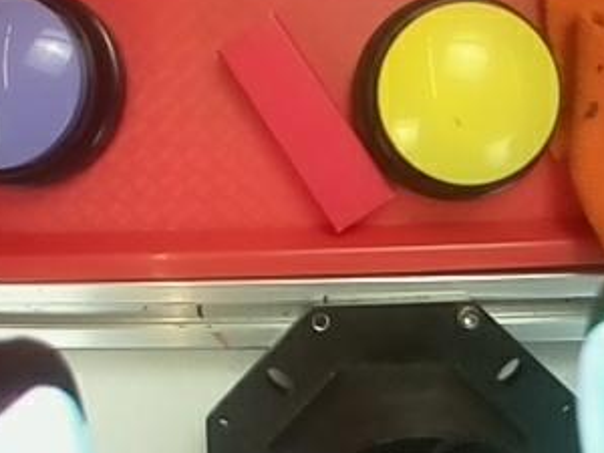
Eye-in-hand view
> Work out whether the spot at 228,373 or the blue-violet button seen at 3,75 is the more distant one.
spot at 228,373
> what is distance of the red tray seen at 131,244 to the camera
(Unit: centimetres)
29.2
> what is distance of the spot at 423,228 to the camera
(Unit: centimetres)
28.8
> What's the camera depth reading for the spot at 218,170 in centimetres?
29.0
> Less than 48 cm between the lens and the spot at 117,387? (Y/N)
Y
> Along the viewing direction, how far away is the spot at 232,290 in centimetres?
29.0
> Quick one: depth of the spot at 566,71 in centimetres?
27.0
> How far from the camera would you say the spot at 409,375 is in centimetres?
25.8
